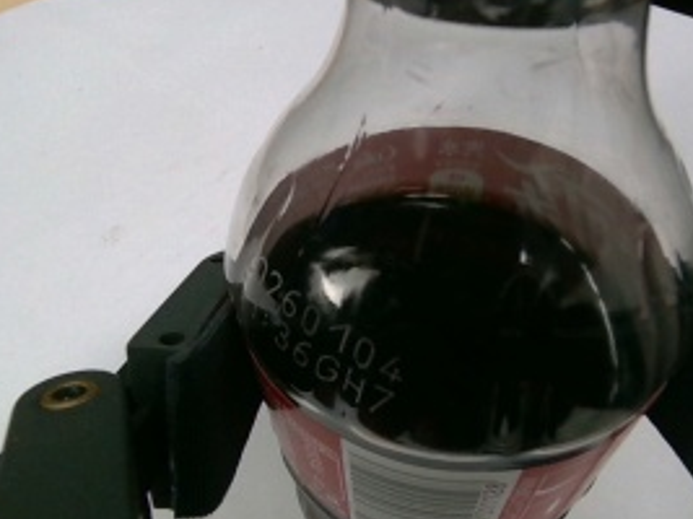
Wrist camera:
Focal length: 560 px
How far does pixel (86, 76) sit from pixel (118, 447)? I need it in inches. Digits only. 12.6
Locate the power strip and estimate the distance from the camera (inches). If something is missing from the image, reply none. none
What's the range from the camera to the cola bottle at (463, 356)? I need it in inches. Digits only. If something is missing from the image, reply none. 2.6
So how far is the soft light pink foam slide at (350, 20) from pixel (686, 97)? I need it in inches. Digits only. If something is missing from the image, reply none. none
